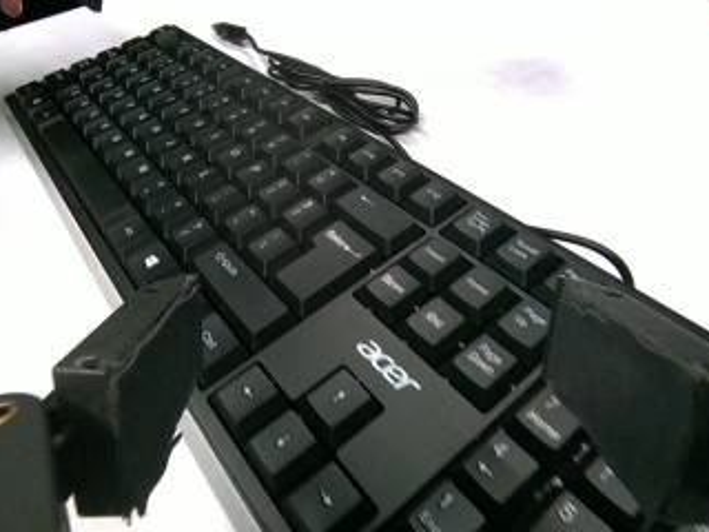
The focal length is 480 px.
How far do you reckon the spot at pixel [422, 167] is from the spot at pixel [415, 468]?
a) 12.2 cm b) 8.7 cm
Answer: a
Work out how far the spot at pixel [422, 167] is from the camera's viewpoint.
a) 12.0 cm b) 20.2 cm c) 34.2 cm d) 57.7 cm
Answer: b
Find the distance between the keyboard at [300, 242] and the spot at pixel [648, 207].
a) 21.7 cm b) 14.1 cm
Answer: b
How far is the keyboard at [300, 242] from me, looking through this camera?
a) 18.3 cm b) 12.9 cm
Answer: a
The spot at pixel [122, 94] — depth?
a) 47.1 cm b) 27.7 cm
Answer: b
What's the z-distance of the spot at pixel [298, 402] from the camera?
a) 23.3 cm b) 13.8 cm c) 39.6 cm
Answer: b
What is the distance between the camera and the spot at pixel [648, 207]?
a) 4.4 cm b) 9.4 cm c) 20.0 cm d) 42.5 cm
Answer: c
Range to the spot at pixel [54, 331]?
a) 18.4 cm b) 32.4 cm
Answer: a
